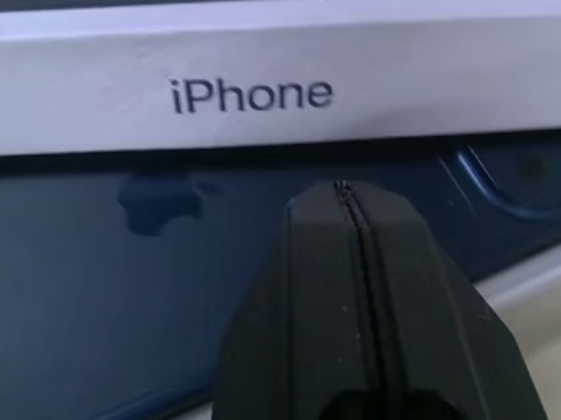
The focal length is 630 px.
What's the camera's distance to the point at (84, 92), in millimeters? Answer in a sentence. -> The point at (84, 92) appears at a camera distance of 111 millimeters.
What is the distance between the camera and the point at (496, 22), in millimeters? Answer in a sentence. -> Looking through the camera, the point at (496, 22) is about 108 millimeters away.
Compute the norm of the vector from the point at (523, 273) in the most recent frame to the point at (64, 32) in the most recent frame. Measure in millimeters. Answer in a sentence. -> The segment joining the point at (523, 273) in the most recent frame and the point at (64, 32) in the most recent frame has a length of 95 millimeters.
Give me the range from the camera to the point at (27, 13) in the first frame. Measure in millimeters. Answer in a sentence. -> The distance between the lens and the point at (27, 13) in the first frame is 108 millimeters.
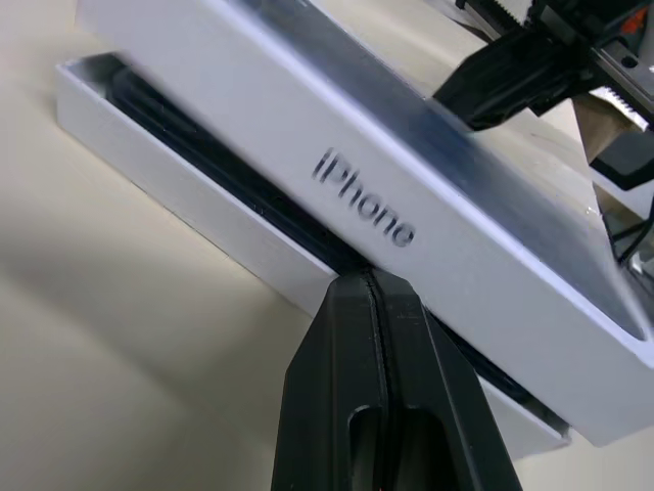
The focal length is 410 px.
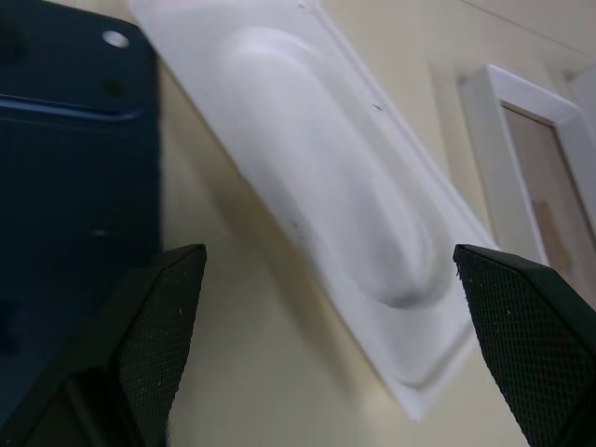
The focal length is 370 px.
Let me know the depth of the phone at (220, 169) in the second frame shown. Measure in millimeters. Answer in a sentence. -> The depth of the phone at (220, 169) in the second frame shown is 103 millimeters.
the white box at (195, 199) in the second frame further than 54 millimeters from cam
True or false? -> True
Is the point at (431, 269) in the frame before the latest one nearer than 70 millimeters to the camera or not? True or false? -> False
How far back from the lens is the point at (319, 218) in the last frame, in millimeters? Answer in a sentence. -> The depth of the point at (319, 218) in the last frame is 141 millimeters.
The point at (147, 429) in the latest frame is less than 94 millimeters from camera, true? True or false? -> True
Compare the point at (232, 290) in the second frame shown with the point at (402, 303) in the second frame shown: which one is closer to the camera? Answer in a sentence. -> The point at (232, 290) in the second frame shown and the point at (402, 303) in the second frame shown differ in depth, and the closer of them is the point at (402, 303) in the second frame shown.
